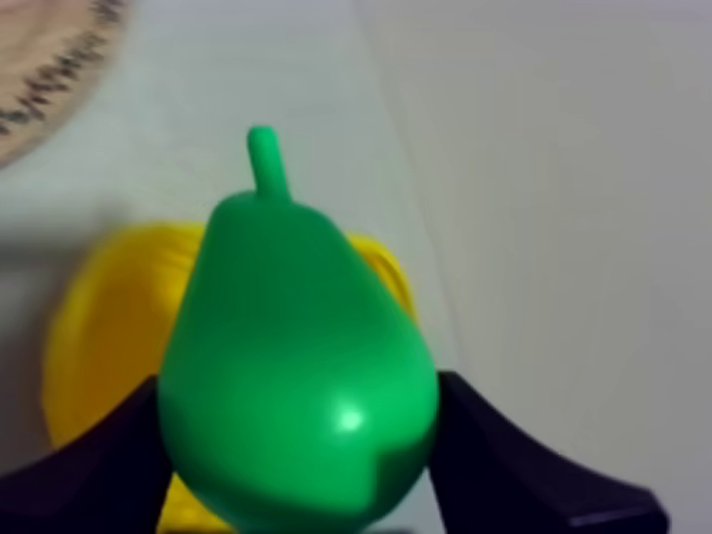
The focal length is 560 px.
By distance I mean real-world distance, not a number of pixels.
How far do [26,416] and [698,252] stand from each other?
0.463m

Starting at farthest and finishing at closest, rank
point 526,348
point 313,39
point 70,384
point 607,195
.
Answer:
point 526,348, point 313,39, point 607,195, point 70,384

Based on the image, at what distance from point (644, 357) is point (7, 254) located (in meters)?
0.466

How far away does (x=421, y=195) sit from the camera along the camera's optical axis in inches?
19.51

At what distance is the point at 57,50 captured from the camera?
0.274 meters

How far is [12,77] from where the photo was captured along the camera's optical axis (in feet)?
0.842

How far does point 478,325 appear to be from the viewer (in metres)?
0.511

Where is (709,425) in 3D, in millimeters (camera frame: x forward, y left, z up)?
(389, -305, -134)

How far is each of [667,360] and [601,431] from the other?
0.103 metres

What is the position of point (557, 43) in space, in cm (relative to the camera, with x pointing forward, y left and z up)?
(36.9, -15.2, 16.6)

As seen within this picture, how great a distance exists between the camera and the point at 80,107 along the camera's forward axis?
0.295 meters

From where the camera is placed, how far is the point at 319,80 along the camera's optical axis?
0.423 meters

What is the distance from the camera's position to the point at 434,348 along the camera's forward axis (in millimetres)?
499

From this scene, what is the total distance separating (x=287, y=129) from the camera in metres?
0.402

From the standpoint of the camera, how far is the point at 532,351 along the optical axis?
484mm

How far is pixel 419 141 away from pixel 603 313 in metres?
0.216

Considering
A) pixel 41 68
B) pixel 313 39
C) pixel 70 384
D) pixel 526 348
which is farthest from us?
pixel 526 348

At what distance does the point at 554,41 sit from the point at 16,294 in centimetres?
40.0

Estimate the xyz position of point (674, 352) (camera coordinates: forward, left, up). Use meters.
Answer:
(0.393, -0.260, -0.069)

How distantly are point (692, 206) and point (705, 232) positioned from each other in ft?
0.071

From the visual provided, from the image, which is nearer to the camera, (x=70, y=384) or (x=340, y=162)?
(x=70, y=384)

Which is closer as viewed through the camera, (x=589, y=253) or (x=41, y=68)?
(x=41, y=68)

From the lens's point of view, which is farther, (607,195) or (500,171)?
(500,171)
